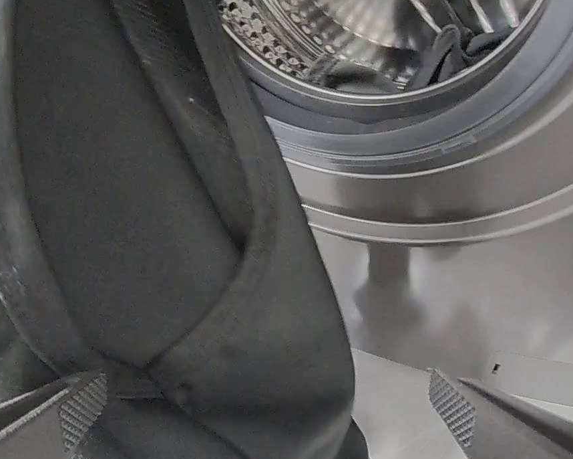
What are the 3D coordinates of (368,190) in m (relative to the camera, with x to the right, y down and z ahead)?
(0.062, -0.029, 0.259)

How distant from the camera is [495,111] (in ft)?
0.553

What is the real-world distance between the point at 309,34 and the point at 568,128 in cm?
42.1

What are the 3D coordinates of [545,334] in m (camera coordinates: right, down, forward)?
(0.221, 0.092, 0.255)

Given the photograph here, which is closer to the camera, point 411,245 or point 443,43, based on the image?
point 411,245

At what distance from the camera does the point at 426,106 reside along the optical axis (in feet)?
0.787

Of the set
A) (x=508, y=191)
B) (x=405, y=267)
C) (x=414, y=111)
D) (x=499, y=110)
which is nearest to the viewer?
(x=499, y=110)

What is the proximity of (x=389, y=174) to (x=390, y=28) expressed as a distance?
31.6 centimetres

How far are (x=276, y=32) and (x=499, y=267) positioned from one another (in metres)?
0.438

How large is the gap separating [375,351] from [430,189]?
267mm

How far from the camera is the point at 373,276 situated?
0.321 m

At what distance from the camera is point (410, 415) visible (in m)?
0.382

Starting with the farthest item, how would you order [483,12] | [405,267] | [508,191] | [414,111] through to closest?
[483,12] → [405,267] → [414,111] → [508,191]

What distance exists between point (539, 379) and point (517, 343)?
69mm

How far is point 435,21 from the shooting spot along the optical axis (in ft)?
1.260

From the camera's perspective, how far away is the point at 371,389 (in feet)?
1.370

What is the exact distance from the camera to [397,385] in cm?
41.2

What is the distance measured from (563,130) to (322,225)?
0.658ft

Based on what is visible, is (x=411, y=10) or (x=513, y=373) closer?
(x=513, y=373)

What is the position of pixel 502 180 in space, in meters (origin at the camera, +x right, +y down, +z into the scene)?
(0.134, -0.028, 0.195)

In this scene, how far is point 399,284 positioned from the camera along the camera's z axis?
310 millimetres

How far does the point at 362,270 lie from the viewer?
32.5cm

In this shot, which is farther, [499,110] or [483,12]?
[483,12]
